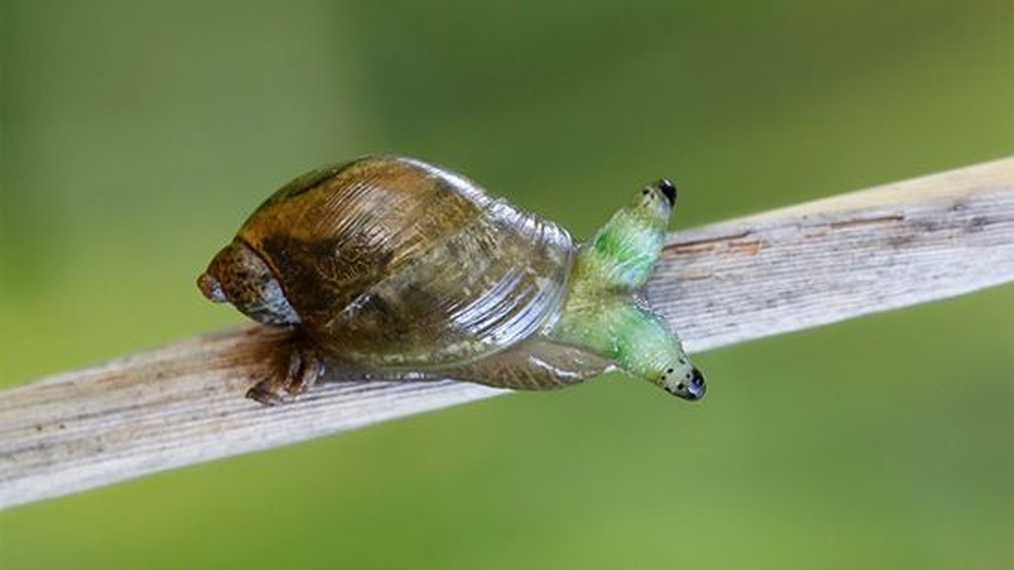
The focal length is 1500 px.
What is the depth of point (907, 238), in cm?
6.4
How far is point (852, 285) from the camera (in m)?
0.064
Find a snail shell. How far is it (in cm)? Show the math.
Location: (410, 264)
Endpoints: (240, 231), (565, 290)
Apparent size = √((565 − 240)² + (290 − 231)²) = 330 px
Actual size ≈ 1.2 cm
Depth = focal length × actual size ÷ apparent size = 1500 × 1.2 ÷ 330 = 5.5 cm
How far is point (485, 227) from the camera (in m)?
0.058
